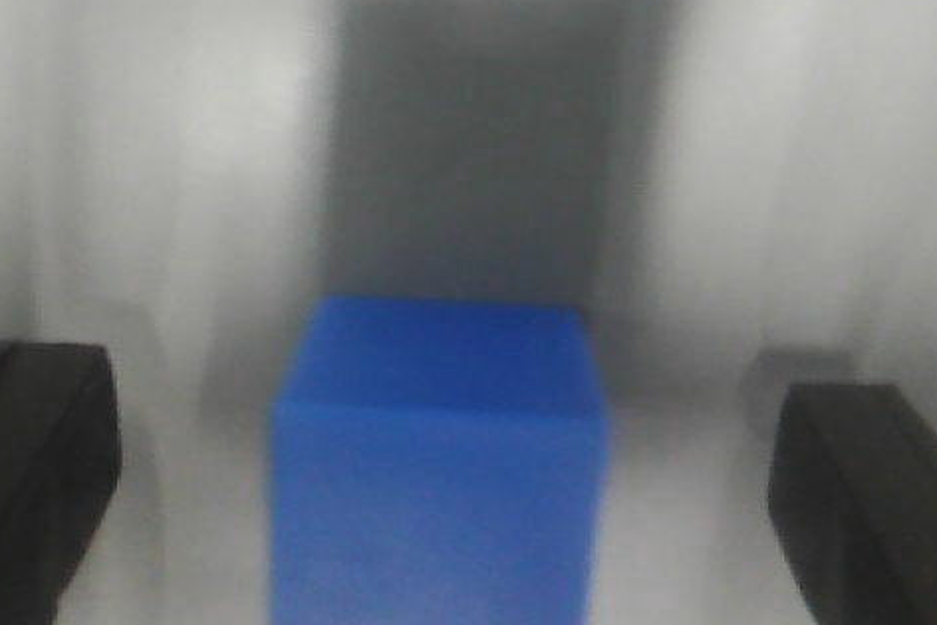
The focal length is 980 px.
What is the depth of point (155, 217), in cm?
13.1
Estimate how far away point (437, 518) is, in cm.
10.1
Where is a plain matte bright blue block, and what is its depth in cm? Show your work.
Position in the image: (441, 427)
Endpoints: (273, 489), (596, 506)
Apparent size = √((596 - 273)² + (506 - 489)²) = 323 px
Physical size ≈ 3.3 cm
Distance = focal length × physical size / apparent size = 980 × 3.3 / 323 = 10.0 cm
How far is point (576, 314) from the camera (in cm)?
13.3
